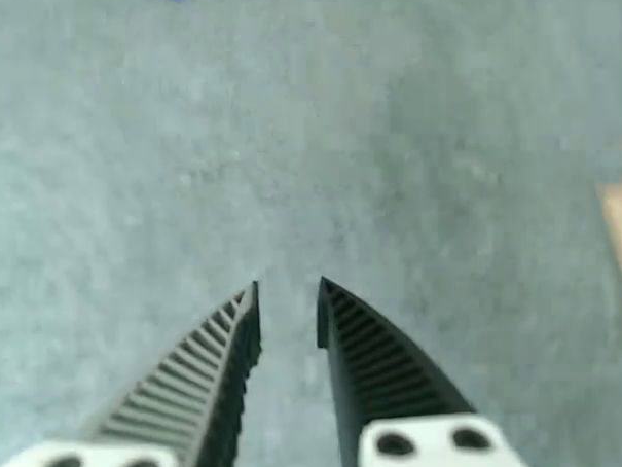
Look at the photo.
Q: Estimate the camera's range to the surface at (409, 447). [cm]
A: Depth: 7.4 centimeters.
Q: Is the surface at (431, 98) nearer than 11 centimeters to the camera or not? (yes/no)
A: no
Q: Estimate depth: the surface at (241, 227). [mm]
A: Around 243 millimeters.
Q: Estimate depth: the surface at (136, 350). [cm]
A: That's 24.1 centimeters.
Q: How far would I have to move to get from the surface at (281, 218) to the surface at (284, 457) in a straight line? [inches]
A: I'd say 4.6 inches.
